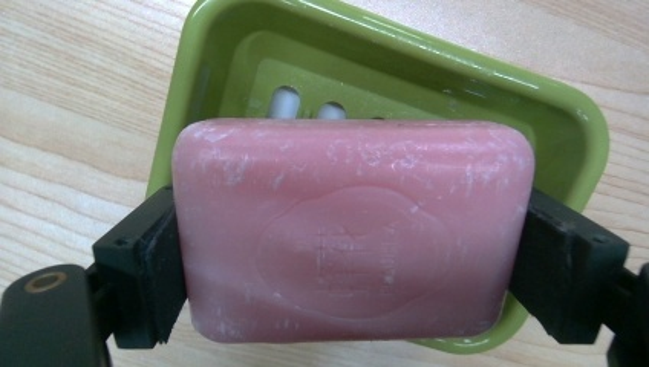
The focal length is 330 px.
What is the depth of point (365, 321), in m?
0.07
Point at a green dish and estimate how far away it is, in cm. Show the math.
Pixel: (565, 130)
Edges: (169, 94), (597, 109)
Span in the image = sqrt((597 - 169)**2 + (109 - 94)**2) = 428 px
Actual span ~ 11.8 cm
Depth = focal length * actual span / span in the image = 330 * 11.8 / 428 = 9.1 cm
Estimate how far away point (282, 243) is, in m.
0.06
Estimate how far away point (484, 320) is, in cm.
7.1
